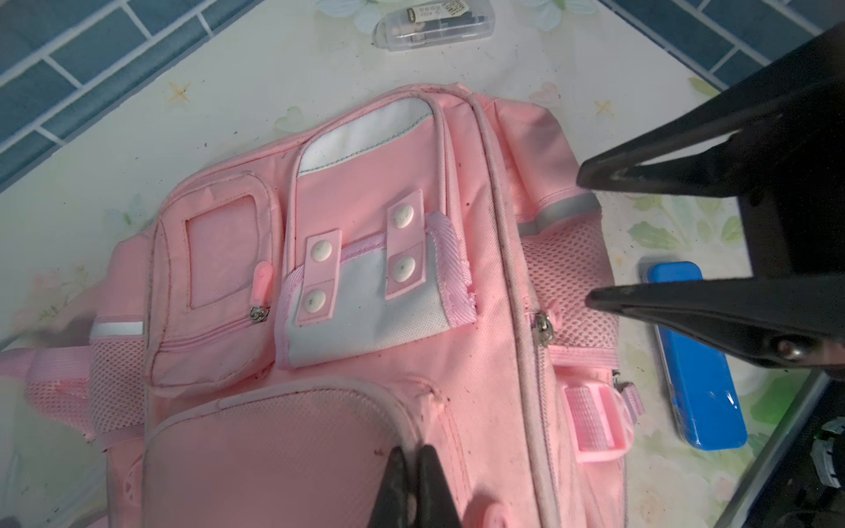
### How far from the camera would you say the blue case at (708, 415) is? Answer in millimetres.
That's 260 millimetres.

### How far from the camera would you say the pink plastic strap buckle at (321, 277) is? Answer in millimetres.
That's 182 millimetres.

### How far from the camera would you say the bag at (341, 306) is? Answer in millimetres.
That's 166 millimetres.

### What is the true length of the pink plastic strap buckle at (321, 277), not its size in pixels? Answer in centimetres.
Roughly 5.9 centimetres.

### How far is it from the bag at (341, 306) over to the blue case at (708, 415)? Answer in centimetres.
Just about 33.0 centimetres.

